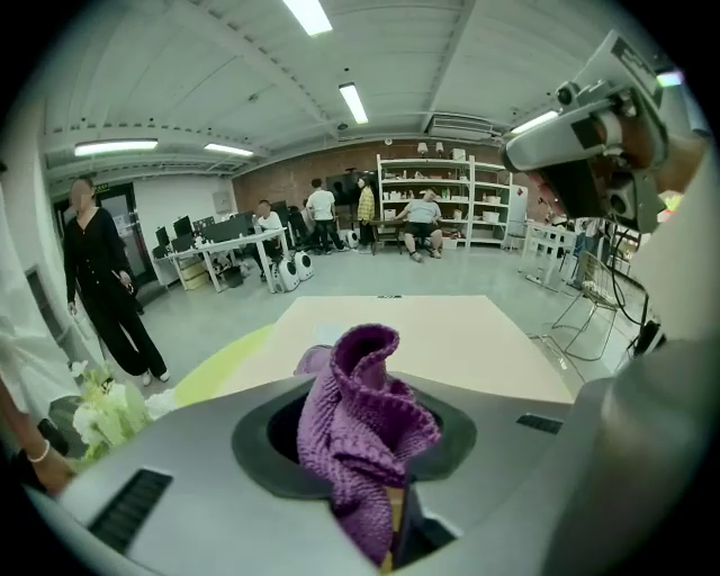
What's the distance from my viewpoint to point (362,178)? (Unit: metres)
2.76
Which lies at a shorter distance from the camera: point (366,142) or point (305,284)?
point (305,284)
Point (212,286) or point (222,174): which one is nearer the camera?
point (212,286)
